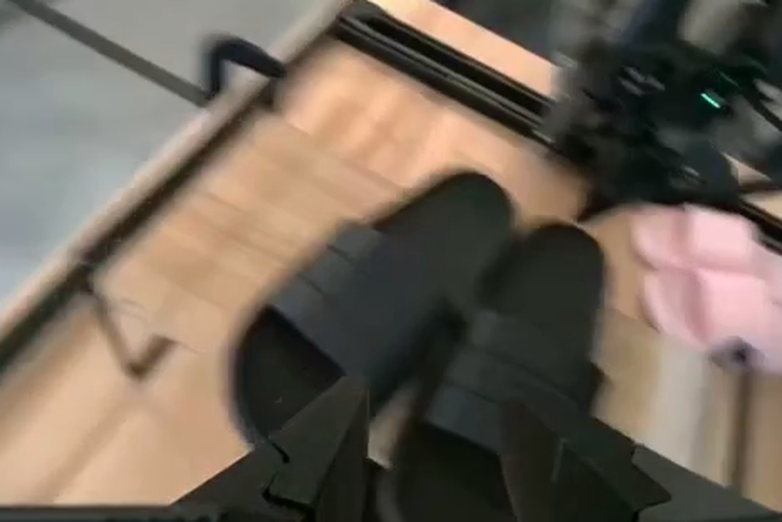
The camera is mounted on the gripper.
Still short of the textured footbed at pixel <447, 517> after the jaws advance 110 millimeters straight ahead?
Yes.
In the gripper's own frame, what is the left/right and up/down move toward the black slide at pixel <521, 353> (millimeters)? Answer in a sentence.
It's 59 millimeters right and 69 millimeters down in the gripper's frame.
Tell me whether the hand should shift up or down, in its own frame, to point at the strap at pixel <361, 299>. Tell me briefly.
Move the gripper down.
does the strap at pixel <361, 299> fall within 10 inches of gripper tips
Yes.
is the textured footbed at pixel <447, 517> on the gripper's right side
Yes.
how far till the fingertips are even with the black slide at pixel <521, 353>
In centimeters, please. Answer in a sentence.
Depth-wise, along the approach, the black slide at pixel <521, 353> lies in front of the fingers by 17.4 centimeters.
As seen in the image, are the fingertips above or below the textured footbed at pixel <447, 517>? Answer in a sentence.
In the image, the fingertips are above the textured footbed at pixel <447, 517>.
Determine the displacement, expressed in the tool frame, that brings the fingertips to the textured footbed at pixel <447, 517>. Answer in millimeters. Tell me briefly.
Go 18 millimeters right, 146 millimeters down and 134 millimeters forward.
